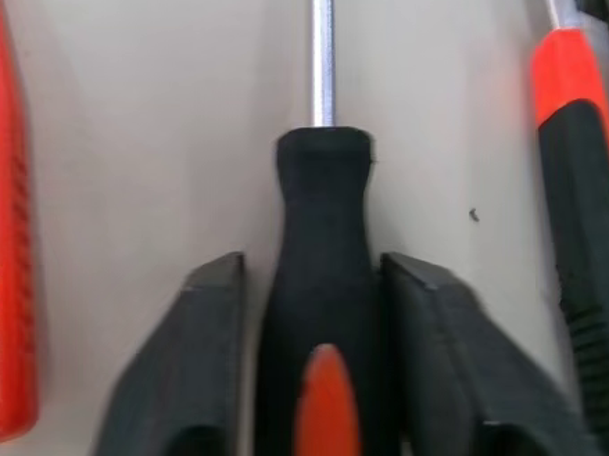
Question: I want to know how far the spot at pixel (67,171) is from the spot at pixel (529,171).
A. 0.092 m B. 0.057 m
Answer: A

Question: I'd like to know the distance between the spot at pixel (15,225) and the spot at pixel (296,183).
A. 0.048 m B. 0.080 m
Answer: A

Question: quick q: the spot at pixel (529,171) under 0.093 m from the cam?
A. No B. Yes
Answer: A

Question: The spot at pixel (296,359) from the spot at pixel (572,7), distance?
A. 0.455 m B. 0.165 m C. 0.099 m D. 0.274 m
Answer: C

